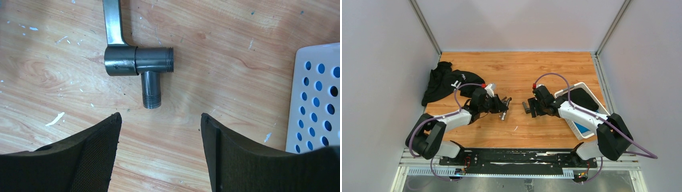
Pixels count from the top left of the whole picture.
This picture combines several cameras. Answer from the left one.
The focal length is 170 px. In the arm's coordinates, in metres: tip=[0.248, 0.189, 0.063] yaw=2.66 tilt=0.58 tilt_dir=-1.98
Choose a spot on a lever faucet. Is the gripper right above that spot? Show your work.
Lever faucet: at (138, 60)
Where the gripper would land: (165, 99)
Gap right in the picture ≈ -0.023 m
Gap up in the picture ≈ 0.047 m
Picture right, in the arm's axes = (cos(yaw), sin(yaw)) = (cos(2.66), sin(2.66)) = (-0.886, 0.463)
Picture up, in the arm's axes = (-sin(yaw), cos(yaw)) = (-0.463, -0.886)
Move = gap right × picture right + gap up × picture up = -0.023 × (-0.886, 0.463) + 0.047 × (-0.463, -0.886) = (-0.001, -0.052) m
Goal = tip + move = (0.248, 0.189) + (-0.001, -0.052) = (0.247, 0.137) m
Distance to move = √((-0.001)² + (-0.052)²) = 0.052 m
Lined up (within 0.02 m)? 0.052 ≥ 0.02, so no
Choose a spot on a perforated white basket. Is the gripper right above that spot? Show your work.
Perforated white basket: at (316, 92)
Where the gripper would land: (165, 99)
Gap right in the picture ≈ 0.133 m
Gap up in the picture ≈ 0.022 m
Picture right, in the arm's axes = (cos(yaw), sin(yaw)) = (cos(2.66), sin(2.66)) = (-0.886, 0.463)
Picture up, in the arm's axes = (-sin(yaw), cos(yaw)) = (-0.463, -0.886)
Move = gap right × picture right + gap up × picture up = 0.133 × (-0.886, 0.463) + 0.022 × (-0.463, -0.886) = (-0.128, 0.042) m
Goal = tip + move = (0.248, 0.189) + (-0.128, 0.042) = (0.120, 0.231) m
Distance to move = √((-0.128)² + 0.042²) = 0.135 m
Lined up (within 0.02 m)? 0.135 ≥ 0.02, so no
